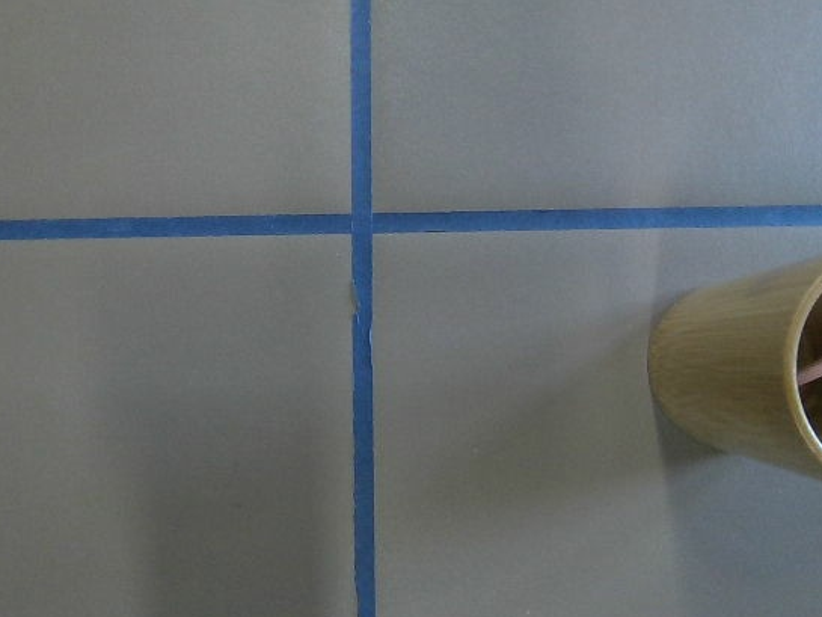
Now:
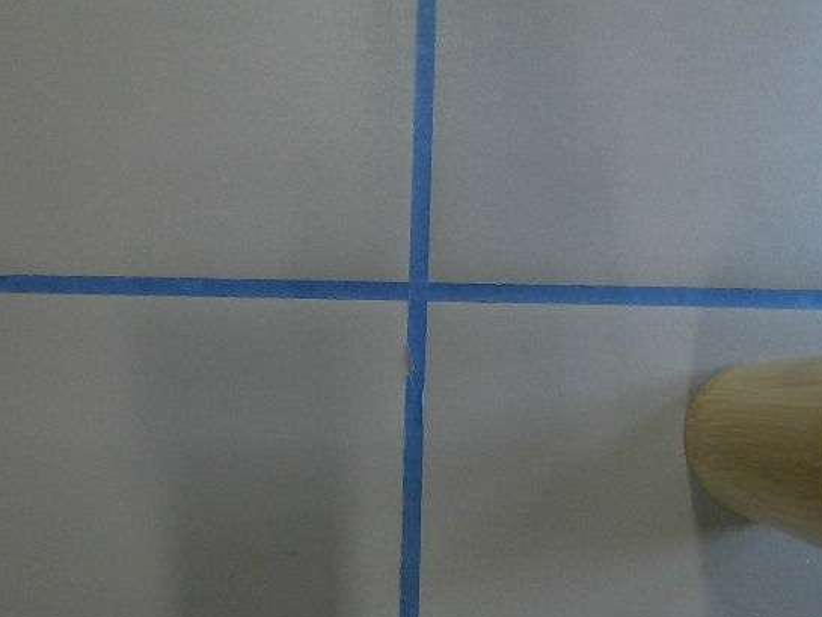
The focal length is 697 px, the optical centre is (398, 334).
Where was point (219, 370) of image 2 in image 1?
[153, 315]
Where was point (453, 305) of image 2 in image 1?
[399, 237]
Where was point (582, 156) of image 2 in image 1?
[533, 70]
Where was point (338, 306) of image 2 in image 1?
[277, 243]
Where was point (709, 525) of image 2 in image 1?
[677, 458]
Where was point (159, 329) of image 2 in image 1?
[86, 274]
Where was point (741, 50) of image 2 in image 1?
out of view
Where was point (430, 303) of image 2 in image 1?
[375, 236]
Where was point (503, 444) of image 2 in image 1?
[457, 381]
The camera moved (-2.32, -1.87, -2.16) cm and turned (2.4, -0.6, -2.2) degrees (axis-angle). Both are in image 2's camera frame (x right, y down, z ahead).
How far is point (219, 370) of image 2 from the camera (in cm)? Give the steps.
Match in image 1: (153, 315)
Lens distortion: small
With the camera's turn undone = (153, 315) rotated by (-2.4, 0.6, 2.2) degrees = (162, 335)
Parallax in x = 162 - 219 = -57 px
Pixels from centre = 162 - 398 = -236 px
Depth = (focal length × move right - pixels from centre × move ahead) / parallax = (697 × (-2.32) - (-236) × (-2.16)) / (-57) = (-1617.04 - 509.76) / (-57) = -2126.8 / (-57) = 37.3 cm
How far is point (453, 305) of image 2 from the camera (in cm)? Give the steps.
Match in image 1: (399, 237)
Lens distortion: small
With the camera's turn undone = (399, 237) rotated by (-2.4, 0.6, 2.2) degrees = (409, 267)
Parallax in x = 409 - 453 = -44 px
Pixels from centre = 409 - 398 = 11 px
Depth = (focal length × move right - pixels from centre × move ahead) / parallax = (697 × (-2.32) - 11 × (-2.16)) / (-44) = (-1617.04 - (-23.76)) / (-44) = -1593.28 / (-44) = 36.2 cm
